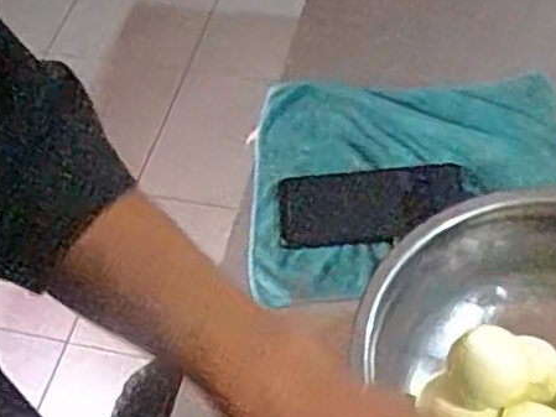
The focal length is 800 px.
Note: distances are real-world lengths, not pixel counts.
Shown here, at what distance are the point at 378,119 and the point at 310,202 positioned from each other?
122 mm

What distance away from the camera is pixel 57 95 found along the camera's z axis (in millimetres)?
396

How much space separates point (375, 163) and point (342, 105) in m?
0.071

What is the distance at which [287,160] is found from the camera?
0.762 m

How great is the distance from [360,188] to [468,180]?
100mm

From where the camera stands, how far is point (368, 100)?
31.20 inches

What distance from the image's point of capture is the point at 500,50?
91.1cm

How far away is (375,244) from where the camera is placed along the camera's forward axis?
0.702 metres

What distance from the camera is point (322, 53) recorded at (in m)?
1.034

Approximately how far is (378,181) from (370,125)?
0.072m

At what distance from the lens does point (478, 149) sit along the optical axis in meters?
0.764

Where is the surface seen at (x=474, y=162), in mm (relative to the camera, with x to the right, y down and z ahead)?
(189, -43, 763)

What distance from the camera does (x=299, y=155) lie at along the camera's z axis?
76.5 cm

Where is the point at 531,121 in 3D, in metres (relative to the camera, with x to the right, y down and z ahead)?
(0.244, -0.082, 0.766)

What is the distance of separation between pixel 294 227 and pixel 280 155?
0.084 meters

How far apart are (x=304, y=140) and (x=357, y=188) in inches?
3.04

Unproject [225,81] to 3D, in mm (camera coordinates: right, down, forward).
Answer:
(-135, -334, 2148)

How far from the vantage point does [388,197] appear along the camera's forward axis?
729 mm
